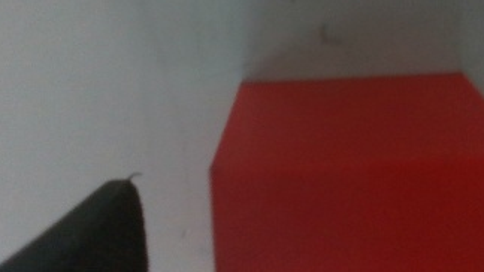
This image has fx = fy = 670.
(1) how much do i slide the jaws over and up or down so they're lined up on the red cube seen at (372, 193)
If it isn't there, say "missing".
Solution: 0.3 centimeters right, 1.1 centimeters up
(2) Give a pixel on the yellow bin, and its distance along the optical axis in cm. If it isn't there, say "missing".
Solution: missing
